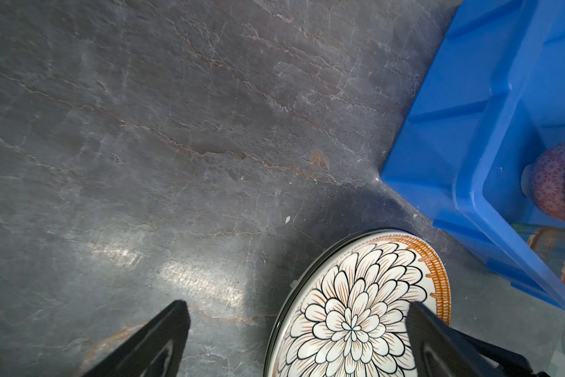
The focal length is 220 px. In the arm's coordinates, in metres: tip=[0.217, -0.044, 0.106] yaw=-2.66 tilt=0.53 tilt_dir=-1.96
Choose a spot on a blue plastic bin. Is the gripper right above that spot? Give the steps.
Blue plastic bin: at (510, 97)
Where the gripper would land: (243, 239)
Gap right in the image ≈ 0.157 m
Gap up in the image ≈ 0.101 m
Image right, in the arm's axes = (cos(yaw), sin(yaw)) = (cos(-2.66), sin(-2.66)) = (-0.886, -0.463)
Image up, in the arm's axes = (-sin(yaw), cos(yaw)) = (0.463, -0.886)
Move = gap right · image right + gap up · image up = 0.157 · (-0.886, -0.463) + 0.101 · (0.463, -0.886) = (-0.092, -0.162) m
New position = tip + move = (0.217, -0.044) + (-0.092, -0.162) = (0.125, -0.206) m
Distance to move = √((-0.092)² + (-0.162)²) = 0.186 m
Lined up (within 0.02 m)? 0.186 ≥ 0.02, so no
